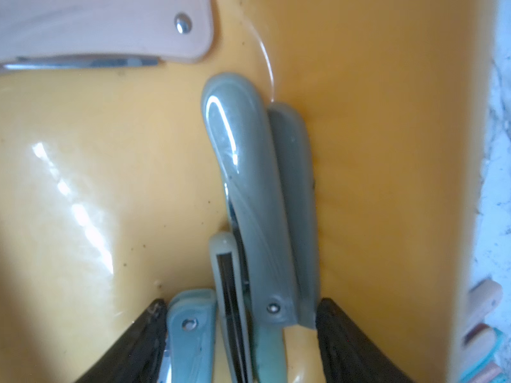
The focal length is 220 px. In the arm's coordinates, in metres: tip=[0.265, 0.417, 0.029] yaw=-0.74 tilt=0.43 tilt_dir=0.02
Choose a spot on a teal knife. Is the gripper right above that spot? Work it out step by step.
Teal knife: at (191, 334)
Going straight down, the gripper lands at: (238, 313)
Offset right in the picture ≈ -0.021 m
Offset up in the picture ≈ -0.004 m
Picture right, in the arm's axes = (cos(yaw), sin(yaw)) = (cos(-0.74), sin(-0.74)) = (0.738, -0.674)
Picture up, in the arm's axes = (-sin(yaw), cos(yaw)) = (0.674, 0.738)
Move = offset right × picture right + offset up × picture up = -0.021 × (0.738, -0.674) + (-0.004) × (0.674, 0.738) = (-0.018, 0.011) m
Target = tip + move = (0.265, 0.417) + (-0.018, 0.011) = (0.247, 0.428) m
Distance to move = √((-0.018)² + 0.011²) = 0.021 m
Lined up (within 0.02 m)? 0.021 ≥ 0.02, so no
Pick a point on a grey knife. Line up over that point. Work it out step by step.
Grey knife: at (247, 186)
Going straight down, the gripper lands at: (238, 313)
Offset right in the picture ≈ -0.001 m
Offset up in the picture ≈ 0.055 m
Picture right, in the arm's axes = (cos(yaw), sin(yaw)) = (cos(-0.74), sin(-0.74)) = (0.738, -0.674)
Picture up, in the arm's axes = (-sin(yaw), cos(yaw)) = (0.674, 0.738)
Move = offset right × picture right + offset up × picture up = -0.001 × (0.738, -0.674) + 0.055 × (0.674, 0.738) = (0.036, 0.041) m
Target = tip + move = (0.265, 0.417) + (0.036, 0.041) = (0.301, 0.458) m
Distance to move = √(0.036² + 0.041²) = 0.055 m
Lined up before moving (within 0.02 m)? 0.055 ≥ 0.02, so no
